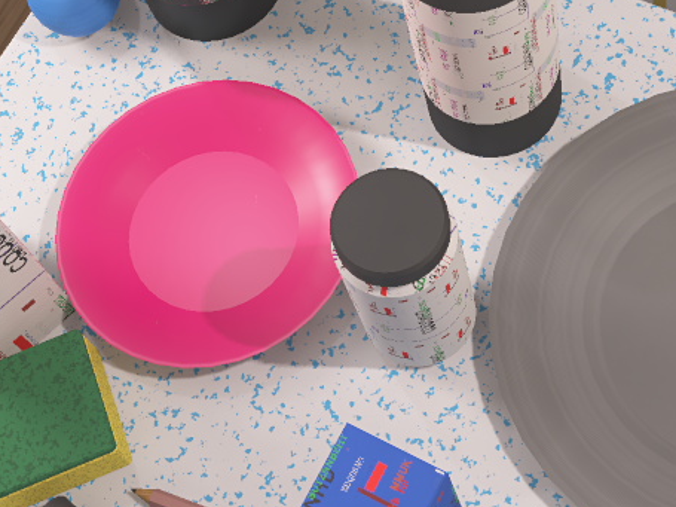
(1) Quick check: how far is the surface at (505, 104) from the jar near (403, 265) in centimeters? Just the number.
Solution: 14.2
(2) depth from camera for the jar near (403, 265)
(Unit: centimeters) Just the number.
Solution: 64.5
(3) What is the Euclidean distance between the surface at (424, 357) and the surface at (150, 268) in centimeters? Just the number.
Solution: 16.9
(4) What distance separates the surface at (259, 503) from the surface at (630, 333) in centimeters? Just the number.
Solution: 21.1
(5) What distance is there between the surface at (256, 100) and the surface at (306, 290) in centimeters? Just the number.
Solution: 12.1
(6) Say the depth of the surface at (306, 290). (Unit: centimeters) Just the number.
Solution: 77.1
(7) Need depth of the surface at (505, 104) from the camera. (Unit: centimeters) Just the number.
Solution: 74.5
